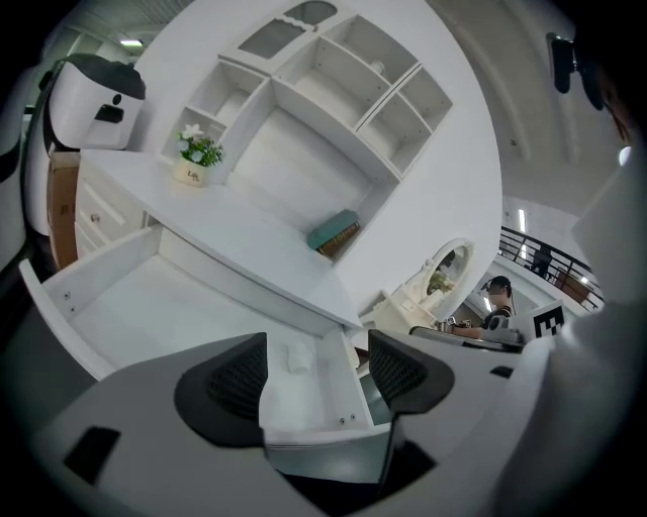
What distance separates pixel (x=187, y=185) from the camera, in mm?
Approx. 382mm
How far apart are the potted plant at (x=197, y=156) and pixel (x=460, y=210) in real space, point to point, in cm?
Approx. 165.3cm
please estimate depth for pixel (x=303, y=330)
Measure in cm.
Approx. 42.9cm
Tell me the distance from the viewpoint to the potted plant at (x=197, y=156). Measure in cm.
Approx. 33.2cm
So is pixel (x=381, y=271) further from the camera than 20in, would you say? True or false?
True
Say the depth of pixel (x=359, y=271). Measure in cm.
Approx. 103.8cm
